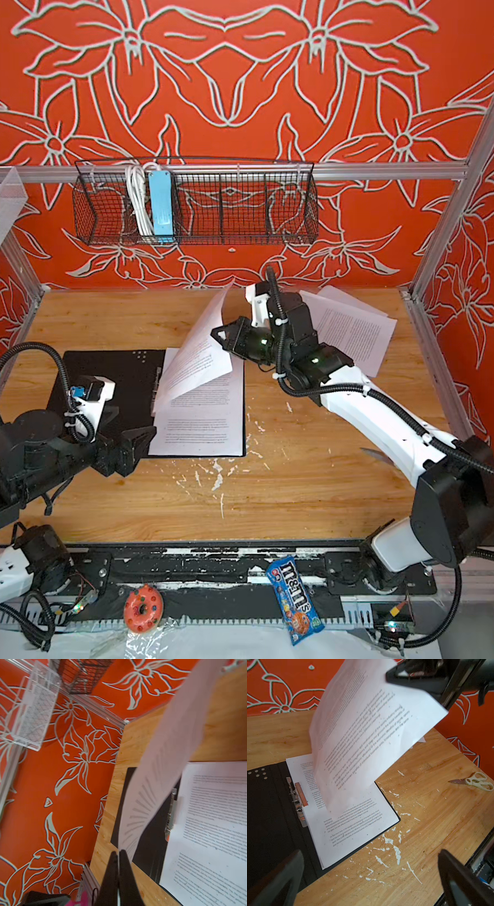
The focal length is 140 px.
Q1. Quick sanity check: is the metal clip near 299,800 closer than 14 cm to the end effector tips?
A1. no

